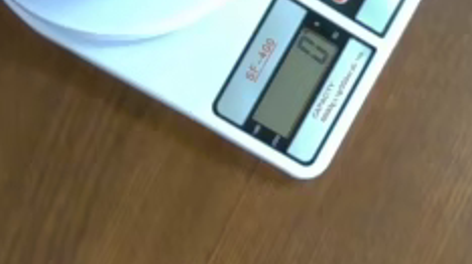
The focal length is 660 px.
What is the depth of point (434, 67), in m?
0.336
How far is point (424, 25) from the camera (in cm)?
33.7
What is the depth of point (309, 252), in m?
0.330
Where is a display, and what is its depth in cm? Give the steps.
Pixel: (311, 55)
Opposite edges: (269, 127), (322, 36)
Span in pixels = sqrt((322 - 269)^2 + (127 - 36)^2) = 105 px
Real span: about 5.1 cm
Depth = focal length * real span / span in pixels = 660 * 5.1 / 105 = 32.1 cm
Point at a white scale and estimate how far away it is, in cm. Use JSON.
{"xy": [247, 29], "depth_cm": 31.2}
